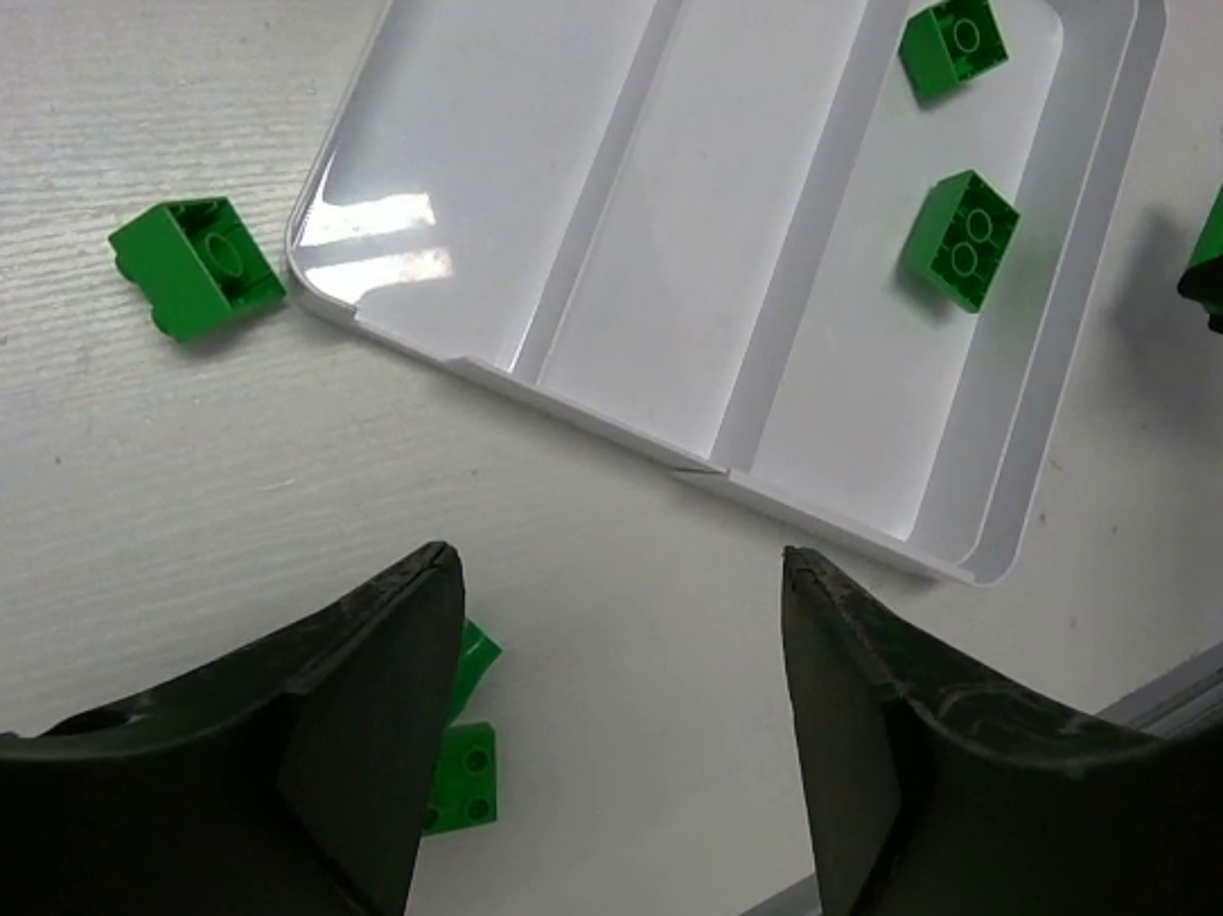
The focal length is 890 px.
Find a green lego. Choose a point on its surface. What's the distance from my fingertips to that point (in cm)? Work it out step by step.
Where the fingertips would meet: pixel (618, 566), depth ≈ 14.9 cm
Green lego: pixel (204, 276), depth ≈ 22.7 cm
Forward = object depth - fingertip depth = 22.7 - 14.9 = 7.8 cm
Right of the fingertips ≈ -11.0 cm
Down from the fingertips ≈ -6.6 cm
Distance = √(forward² + right² + down²) = √(7.8² + (-11.0)² + (-6.6)²) = 15.0 cm
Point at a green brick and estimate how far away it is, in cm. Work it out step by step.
Position in the image: (951, 41)
Edge pixels: (906, 66), (997, 21)
Apparent size = √((997 - 906)² + (66 - 21)²) = 102 px
Physical size ≈ 4.0 cm
Depth = focal length × physical size / apparent size = 890 × 4.0 / 102 = 34.9 cm
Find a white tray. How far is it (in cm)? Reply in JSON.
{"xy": [630, 163], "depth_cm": 31.2}
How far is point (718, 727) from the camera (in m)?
0.339
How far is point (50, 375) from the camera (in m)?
0.242
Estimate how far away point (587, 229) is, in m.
0.305
